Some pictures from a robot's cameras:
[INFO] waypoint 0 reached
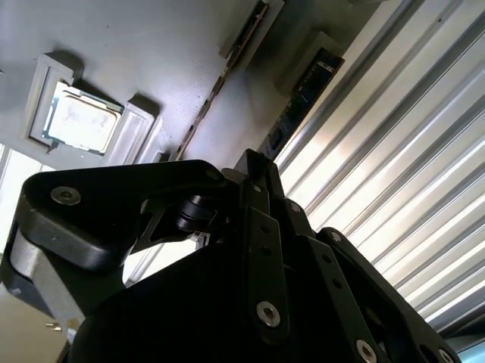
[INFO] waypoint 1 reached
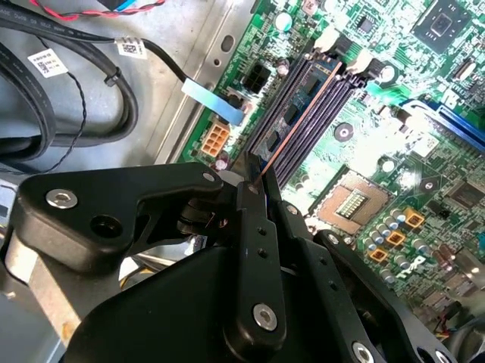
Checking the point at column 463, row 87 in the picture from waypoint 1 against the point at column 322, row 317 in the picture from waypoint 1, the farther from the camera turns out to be the point at column 463, row 87 in the picture from waypoint 1.
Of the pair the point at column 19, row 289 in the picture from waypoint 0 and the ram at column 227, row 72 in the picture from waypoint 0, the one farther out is the ram at column 227, row 72 in the picture from waypoint 0.
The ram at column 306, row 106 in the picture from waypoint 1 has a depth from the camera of 6.7in.
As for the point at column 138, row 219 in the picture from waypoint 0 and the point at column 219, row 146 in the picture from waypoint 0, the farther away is the point at column 219, row 146 in the picture from waypoint 0.
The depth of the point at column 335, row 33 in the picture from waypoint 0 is 6.3in.
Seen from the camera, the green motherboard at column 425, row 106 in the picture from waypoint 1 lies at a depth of 6.4in.
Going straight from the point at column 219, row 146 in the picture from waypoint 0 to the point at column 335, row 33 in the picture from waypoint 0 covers 3.6in.
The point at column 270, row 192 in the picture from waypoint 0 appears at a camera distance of 4.9in.
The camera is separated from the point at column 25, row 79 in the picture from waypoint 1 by 5.7in.
